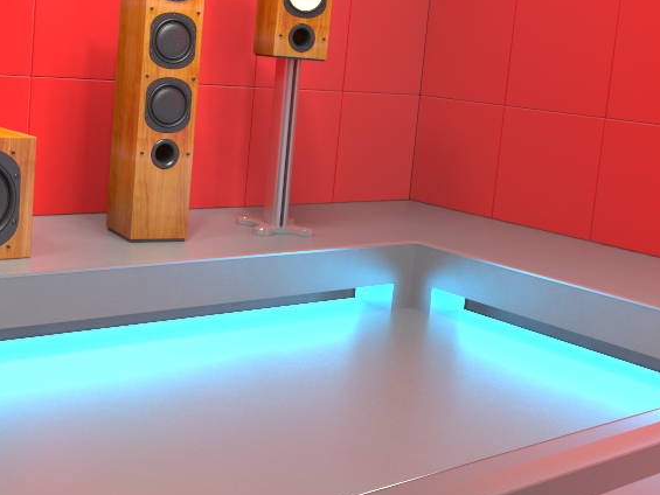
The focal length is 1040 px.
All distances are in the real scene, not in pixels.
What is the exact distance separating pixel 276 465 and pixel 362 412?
0.45 meters

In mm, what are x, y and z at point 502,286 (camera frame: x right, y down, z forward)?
(588, 131, 3604)

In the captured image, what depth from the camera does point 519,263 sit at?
12.0 feet

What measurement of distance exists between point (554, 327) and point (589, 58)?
1184mm

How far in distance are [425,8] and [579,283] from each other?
6.14ft

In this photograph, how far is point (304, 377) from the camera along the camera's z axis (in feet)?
9.80

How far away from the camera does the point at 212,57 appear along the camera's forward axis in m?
4.05

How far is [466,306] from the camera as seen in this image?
399cm

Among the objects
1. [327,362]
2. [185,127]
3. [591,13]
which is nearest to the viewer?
[327,362]

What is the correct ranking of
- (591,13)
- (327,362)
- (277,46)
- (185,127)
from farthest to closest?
(591,13) > (277,46) > (185,127) > (327,362)

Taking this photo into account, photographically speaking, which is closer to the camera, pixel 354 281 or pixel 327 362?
pixel 327 362

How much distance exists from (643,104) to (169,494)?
8.74ft

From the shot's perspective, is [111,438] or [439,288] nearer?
[111,438]

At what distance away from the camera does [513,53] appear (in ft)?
14.7

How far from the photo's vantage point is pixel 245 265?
11.0 feet

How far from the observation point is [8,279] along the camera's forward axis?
9.15ft

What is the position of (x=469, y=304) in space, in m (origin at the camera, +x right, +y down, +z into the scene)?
(0.52, 0.21, 3.98)

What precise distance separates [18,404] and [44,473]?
0.41m

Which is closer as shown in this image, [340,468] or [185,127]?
[340,468]

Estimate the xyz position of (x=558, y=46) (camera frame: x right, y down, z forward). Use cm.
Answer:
(94, -83, 431)

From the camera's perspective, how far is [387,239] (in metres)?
3.87

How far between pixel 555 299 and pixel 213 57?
1621 mm

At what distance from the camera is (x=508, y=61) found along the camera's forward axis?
4505mm
